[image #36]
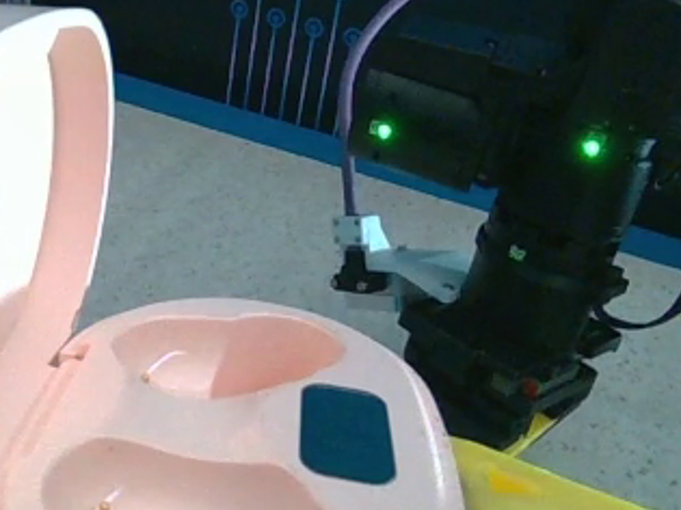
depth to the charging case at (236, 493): 2.7 inches.
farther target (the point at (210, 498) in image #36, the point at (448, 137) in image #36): The point at (448, 137) in image #36.
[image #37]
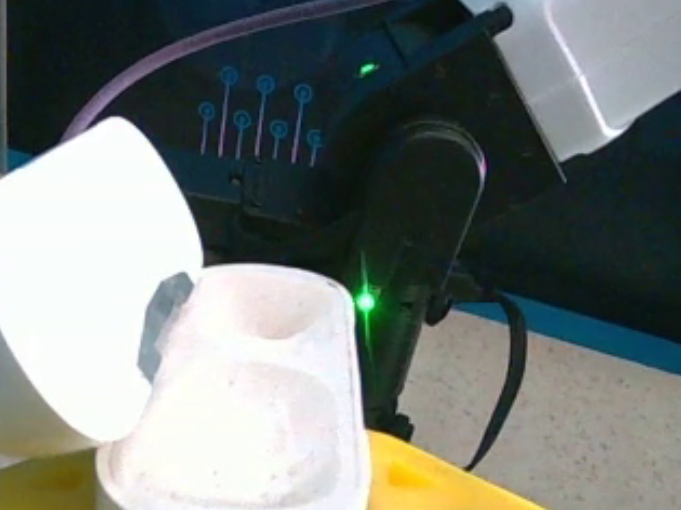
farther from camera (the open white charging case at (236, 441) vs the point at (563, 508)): The point at (563, 508).
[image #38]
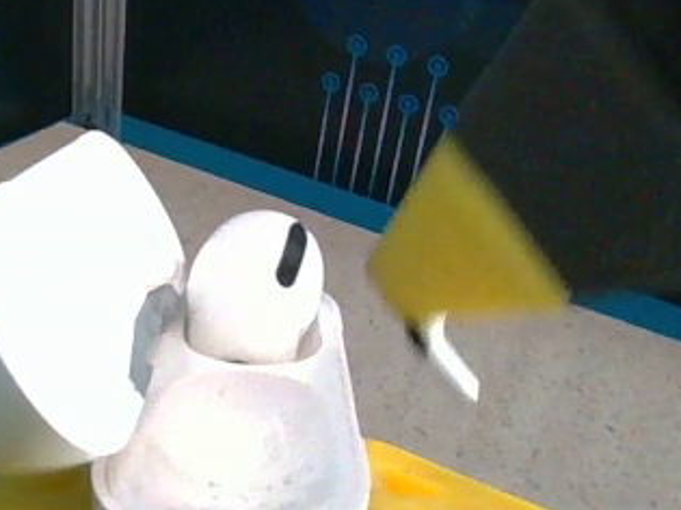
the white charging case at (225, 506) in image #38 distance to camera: 2.3 inches.
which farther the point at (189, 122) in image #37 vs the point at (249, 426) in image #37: The point at (189, 122) in image #37.
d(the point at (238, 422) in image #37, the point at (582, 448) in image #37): 21.8 inches.
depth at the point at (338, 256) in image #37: 10.9 inches.
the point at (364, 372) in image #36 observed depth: 3.5 inches.
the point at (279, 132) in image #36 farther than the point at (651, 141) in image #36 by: 17.2 inches.
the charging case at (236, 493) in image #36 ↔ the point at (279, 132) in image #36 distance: 28.5 inches.
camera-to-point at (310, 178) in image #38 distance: 31.3 inches.
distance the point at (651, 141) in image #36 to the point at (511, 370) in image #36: 4.3 inches.
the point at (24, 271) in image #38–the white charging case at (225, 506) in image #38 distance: 0.9 inches.
